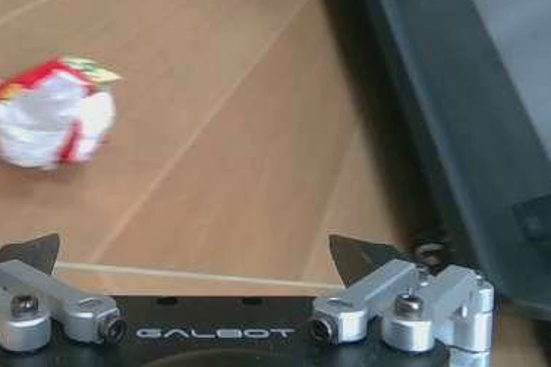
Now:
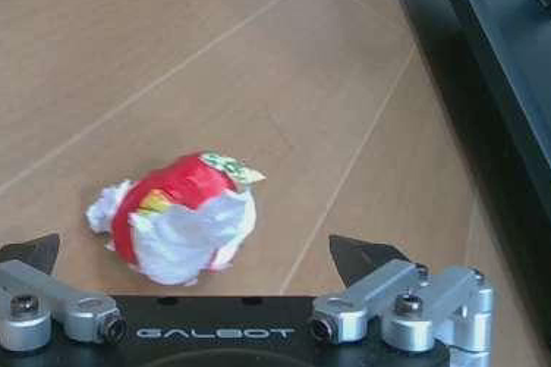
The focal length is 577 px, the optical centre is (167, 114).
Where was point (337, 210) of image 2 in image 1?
[214, 127]
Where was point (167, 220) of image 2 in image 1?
[19, 105]
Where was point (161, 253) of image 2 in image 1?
[17, 136]
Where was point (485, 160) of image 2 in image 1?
[373, 95]
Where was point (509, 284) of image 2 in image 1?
[380, 195]
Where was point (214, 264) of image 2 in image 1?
[75, 155]
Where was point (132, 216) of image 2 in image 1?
out of view
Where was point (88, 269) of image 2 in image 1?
out of view
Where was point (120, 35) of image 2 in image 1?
out of view
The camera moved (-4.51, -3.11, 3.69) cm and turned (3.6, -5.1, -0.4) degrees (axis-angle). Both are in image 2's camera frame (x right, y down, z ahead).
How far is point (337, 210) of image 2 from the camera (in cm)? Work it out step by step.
Same point in image 1: (214, 127)
Lens distortion: small
With the camera's turn undone = (214, 127) rotated by (-3.6, 5.1, 0.4) degrees = (266, 164)
Parallax in x = 266 - 337 = -71 px
Pixels from centre = 266 - 167 = 99 px
Depth = (focal length * move right - pixels from centre * move ahead) / parallax = (577 * (-4.51) - 99 * 3.69) / (-71) = (-2602.27 - 365.31) / (-71) = -2967.58 / (-71) = 41.8 cm
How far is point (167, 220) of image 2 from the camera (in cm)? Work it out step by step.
Same point in image 1: (19, 105)
Lens distortion: small
With the camera's turn undone = (19, 105) rotated by (-3.6, 5.1, 0.4) degrees = (72, 140)
Parallax in x = 72 - 167 = -95 px
Pixels from centre = 72 - 167 = -95 px
Depth = (focal length * move right - pixels from centre * move ahead) / parallax = (577 * (-4.51) - (-95) * 3.69) / (-95) = (-2602.27 - (-350.55)) / (-95) = -2251.72 / (-95) = 23.7 cm
